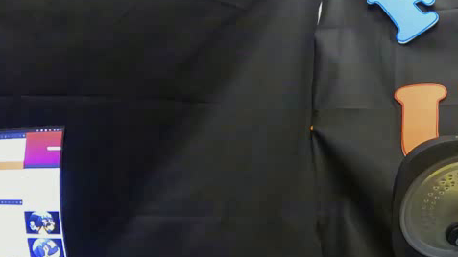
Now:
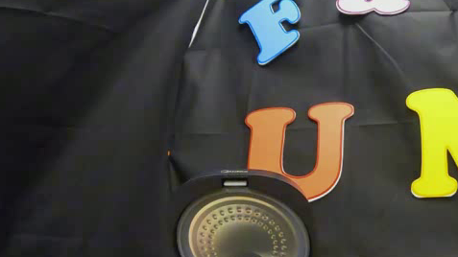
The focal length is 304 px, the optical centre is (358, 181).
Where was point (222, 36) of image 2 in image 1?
[351, 16]
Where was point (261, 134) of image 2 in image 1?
[413, 109]
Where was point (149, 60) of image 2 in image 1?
[281, 38]
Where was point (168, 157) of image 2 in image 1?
[311, 132]
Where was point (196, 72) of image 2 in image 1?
[331, 49]
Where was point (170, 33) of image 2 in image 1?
[296, 10]
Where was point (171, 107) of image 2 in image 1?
[309, 84]
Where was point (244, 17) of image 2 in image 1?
out of view
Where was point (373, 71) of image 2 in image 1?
out of view
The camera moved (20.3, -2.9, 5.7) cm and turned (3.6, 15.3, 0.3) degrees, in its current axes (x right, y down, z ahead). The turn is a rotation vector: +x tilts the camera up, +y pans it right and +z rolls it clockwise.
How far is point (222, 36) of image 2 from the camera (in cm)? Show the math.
Same point in image 1: (351, 16)
Lens distortion: too large to triangulate
Depth: about 89.9 cm
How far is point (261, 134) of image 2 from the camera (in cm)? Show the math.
Same point in image 1: (413, 109)
Lens distortion: too large to triangulate
Depth: about 82.1 cm
